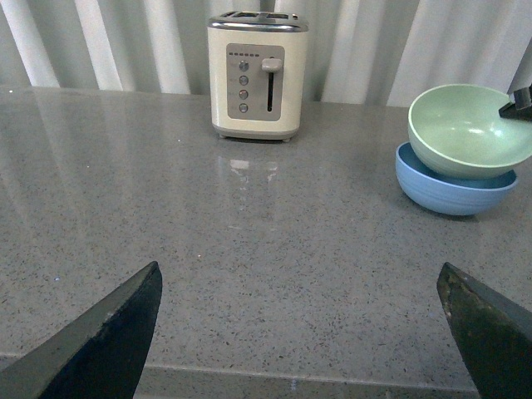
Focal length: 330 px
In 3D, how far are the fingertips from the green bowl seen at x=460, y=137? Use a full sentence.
The green bowl seen at x=460, y=137 is located 41.2 cm from the end effector's fingertips.
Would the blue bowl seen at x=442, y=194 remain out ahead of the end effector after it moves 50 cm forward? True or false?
false
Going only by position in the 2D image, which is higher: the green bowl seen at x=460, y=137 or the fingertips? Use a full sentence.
The green bowl seen at x=460, y=137 is higher in the 2D image.
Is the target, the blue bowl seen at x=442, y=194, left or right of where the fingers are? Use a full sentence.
The side of the gripper that the blue bowl seen at x=442, y=194 is on is the right.
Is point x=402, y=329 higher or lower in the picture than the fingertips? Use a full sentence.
Point x=402, y=329 is lower in the picture.
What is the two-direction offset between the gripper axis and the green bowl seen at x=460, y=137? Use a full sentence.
The alignment correction needed for the green bowl seen at x=460, y=137 in the gripper's own frame is 24.1 cm to the right and 6.6 cm down.
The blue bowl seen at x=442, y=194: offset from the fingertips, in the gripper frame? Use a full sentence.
The fingertips will meet the blue bowl seen at x=442, y=194 after a gripper-frame move of 18.0 cm to the right, 9.7 cm down and 23.2 cm forward.
